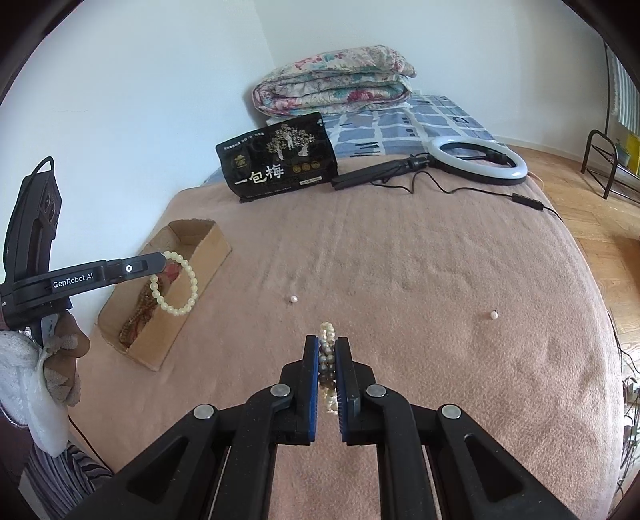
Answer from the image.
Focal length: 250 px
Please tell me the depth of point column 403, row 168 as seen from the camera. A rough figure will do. About 44 centimetres.
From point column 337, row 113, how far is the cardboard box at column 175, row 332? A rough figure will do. About 108 centimetres.
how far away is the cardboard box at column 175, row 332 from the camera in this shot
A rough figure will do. About 31 centimetres.
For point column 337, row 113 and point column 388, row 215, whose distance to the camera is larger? Point column 337, row 113.
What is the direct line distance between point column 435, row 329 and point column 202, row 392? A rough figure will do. About 28 centimetres.
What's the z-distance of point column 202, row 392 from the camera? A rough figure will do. About 25 centimetres.
